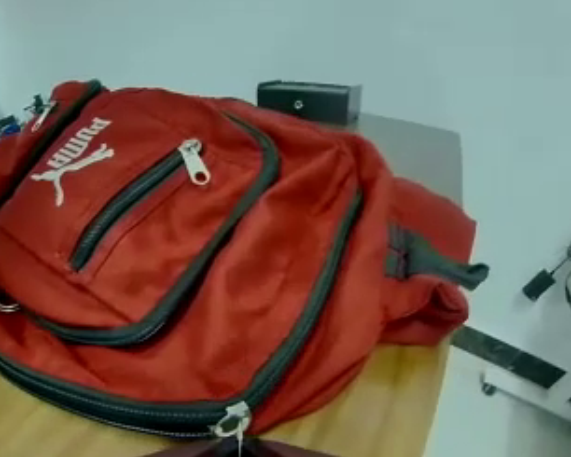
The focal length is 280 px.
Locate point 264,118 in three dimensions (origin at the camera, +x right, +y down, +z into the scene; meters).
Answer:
(-0.018, -0.099, 0.258)

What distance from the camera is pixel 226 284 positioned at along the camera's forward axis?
0.537 ft

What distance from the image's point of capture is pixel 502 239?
2.532 feet

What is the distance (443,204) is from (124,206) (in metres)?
0.24

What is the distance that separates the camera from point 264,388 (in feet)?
0.41

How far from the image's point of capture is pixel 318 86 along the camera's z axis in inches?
29.08

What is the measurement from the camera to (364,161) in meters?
0.24

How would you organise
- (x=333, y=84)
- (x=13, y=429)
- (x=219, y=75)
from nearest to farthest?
1. (x=13, y=429)
2. (x=333, y=84)
3. (x=219, y=75)

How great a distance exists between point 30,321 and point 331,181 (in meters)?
0.25

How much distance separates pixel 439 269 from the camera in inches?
7.46

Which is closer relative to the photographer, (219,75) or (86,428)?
(86,428)

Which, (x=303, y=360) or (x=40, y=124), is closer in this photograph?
(x=303, y=360)

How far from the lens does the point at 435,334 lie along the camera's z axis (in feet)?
0.55

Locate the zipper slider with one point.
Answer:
(232, 420)

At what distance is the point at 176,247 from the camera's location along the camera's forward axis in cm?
18.6

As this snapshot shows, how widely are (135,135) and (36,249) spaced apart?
0.374 feet

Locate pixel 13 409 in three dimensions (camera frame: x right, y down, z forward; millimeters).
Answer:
(-185, 111, 111)
